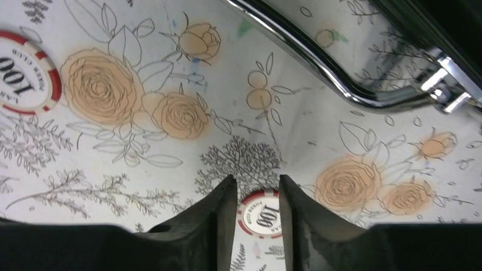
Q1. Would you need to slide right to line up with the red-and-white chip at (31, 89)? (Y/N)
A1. N

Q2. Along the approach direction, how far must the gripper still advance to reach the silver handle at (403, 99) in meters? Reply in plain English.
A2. 0.006 m more.

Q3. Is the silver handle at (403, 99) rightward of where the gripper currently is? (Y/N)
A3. Y

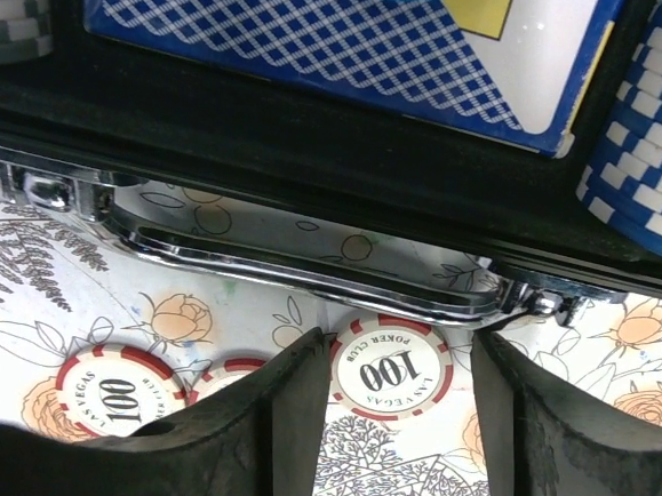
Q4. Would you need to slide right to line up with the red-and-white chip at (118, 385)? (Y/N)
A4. N

